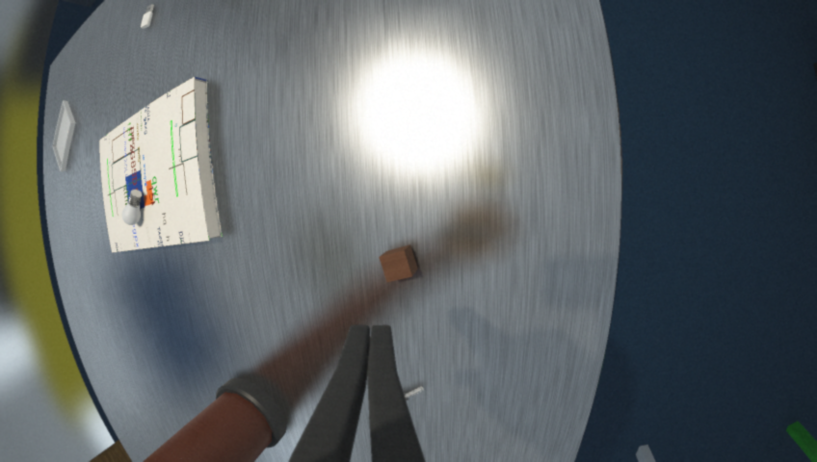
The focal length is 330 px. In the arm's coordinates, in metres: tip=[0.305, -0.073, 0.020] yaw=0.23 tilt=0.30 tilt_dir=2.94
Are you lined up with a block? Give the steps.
Block: pixel (398, 263)
Going straight down, the gripper lands at: (424, 261)
Offset right in the image ≈ -0.014 m
Offset up in the image ≈ 0.002 m
Image right, in the arm's axes = (cos(yaw), sin(yaw)) = (cos(0.23), sin(0.23)) = (0.974, 0.228)
Image up, in the arm's axes = (-sin(yaw), cos(yaw)) = (-0.228, 0.974)
Move = offset right · image right + offset up · image up = -0.014 · (0.974, 0.228) + 0.002 · (-0.228, 0.974) = (-0.014, -0.001) m
Target = tip + move = (0.305, -0.073) + (-0.014, -0.001) = (0.291, -0.074) m
Distance to move = √((-0.014)² + (-0.001)²) = 0.014 m
Lined up (within 0.02 m)? 0.014 < 0.02, so yes
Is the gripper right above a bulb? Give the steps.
Bulb: pixel (132, 208)
Going straight down, the gripper lands at: (424, 261)
Offset right in the image ≈ -0.303 m
Offset up in the image ≈ 0.040 m
Image right, in the arm's axes = (cos(yaw), sin(yaw)) = (cos(0.23), sin(0.23)) = (0.974, 0.228)
Image up, in the arm's axes = (-sin(yaw), cos(yaw)) = (-0.228, 0.974)
Move = offset right · image right + offset up · image up = -0.303 · (0.974, 0.228) + 0.040 · (-0.228, 0.974) = (-0.304, -0.030) m
Target = tip + move = (0.305, -0.073) + (-0.304, -0.030) = (0.001, -0.103) m
Distance to move = √((-0.304)² + (-0.030)²) = 0.305 m
Lined up (within 0.02 m)? 0.305 ≥ 0.02, so no
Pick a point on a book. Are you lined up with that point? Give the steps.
Book: pixel (162, 172)
Going straight down, the gripper lands at: (424, 261)
Offset right in the image ≈ -0.260 m
Offset up in the image ≈ 0.074 m
Image right, in the arm's axes = (cos(yaw), sin(yaw)) = (cos(0.23), sin(0.23)) = (0.974, 0.228)
Image up, in the arm's axes = (-sin(yaw), cos(yaw)) = (-0.228, 0.974)
Move = offset right · image right + offset up · image up = -0.260 · (0.974, 0.228) + 0.074 · (-0.228, 0.974) = (-0.270, 0.013) m
Target = tip + move = (0.305, -0.073) + (-0.270, 0.013) = (0.035, -0.060) m
Distance to move = √((-0.270)² + 0.013²) = 0.270 m
Lined up (within 0.02 m)? 0.270 ≥ 0.02, so no
